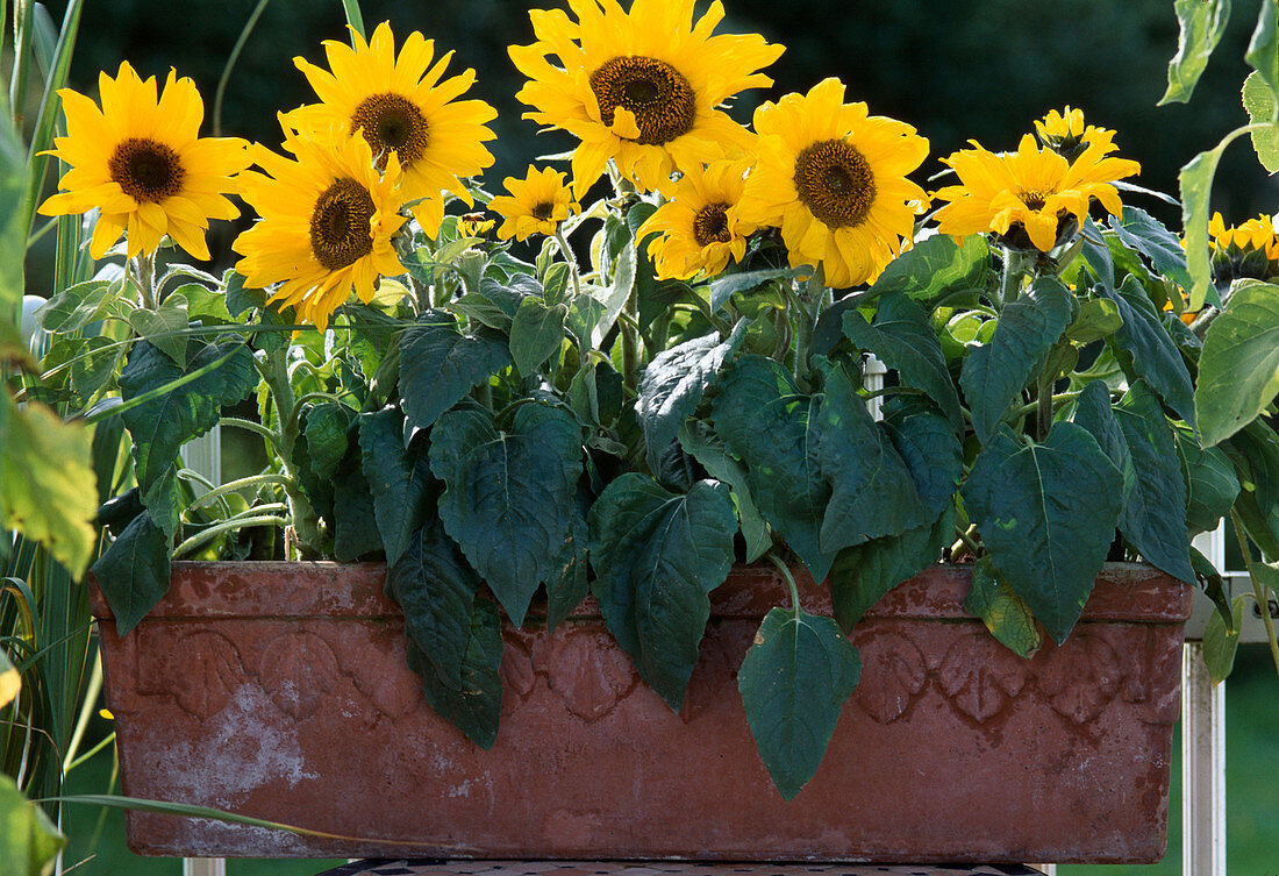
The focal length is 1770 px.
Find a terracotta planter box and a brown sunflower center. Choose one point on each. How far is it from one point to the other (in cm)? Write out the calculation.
Terracotta planter box: at (611, 739), depth ≈ 97.9 cm
Brown sunflower center: at (647, 95), depth ≈ 95.9 cm
Difference in the image plane ≈ 35.3 cm
Depth difference = 97.9 − 95.9 = 2.0 cm
Straight-line distance = √(difference in the image plane² + depth difference²) = √(35.3² + 2.0²) = 35.4 cm
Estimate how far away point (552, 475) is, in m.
0.93
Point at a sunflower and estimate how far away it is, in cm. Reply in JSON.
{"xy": [401, 114], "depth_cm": 97.8}
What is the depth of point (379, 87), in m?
0.98
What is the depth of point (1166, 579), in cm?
95.9
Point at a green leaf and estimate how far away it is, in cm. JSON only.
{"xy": [659, 571], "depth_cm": 92.1}
